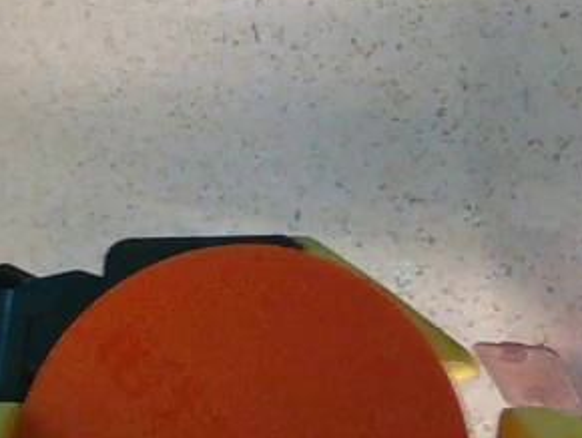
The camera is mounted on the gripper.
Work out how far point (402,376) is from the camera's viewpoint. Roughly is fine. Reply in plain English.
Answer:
That's 83 mm.
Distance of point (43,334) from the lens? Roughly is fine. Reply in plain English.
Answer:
Somewhere near 152 mm.
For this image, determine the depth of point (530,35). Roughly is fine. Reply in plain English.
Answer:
About 316 mm from the camera.
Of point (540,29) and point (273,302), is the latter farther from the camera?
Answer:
no
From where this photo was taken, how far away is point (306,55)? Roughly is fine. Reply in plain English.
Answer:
It's about 386 mm away.
